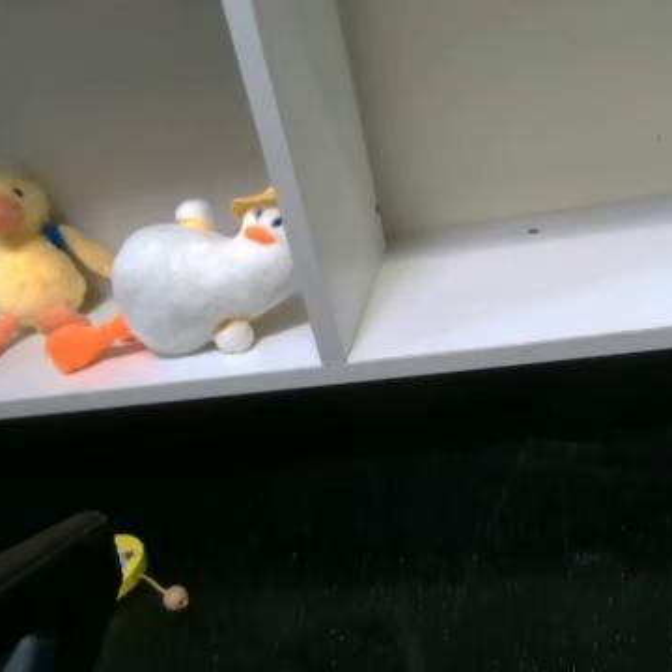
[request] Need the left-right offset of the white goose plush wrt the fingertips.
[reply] 12.1 centimeters left.
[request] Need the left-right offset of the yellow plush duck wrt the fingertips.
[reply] 26.9 centimeters left.
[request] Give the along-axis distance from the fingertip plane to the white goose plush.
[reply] 23.7 centimeters.
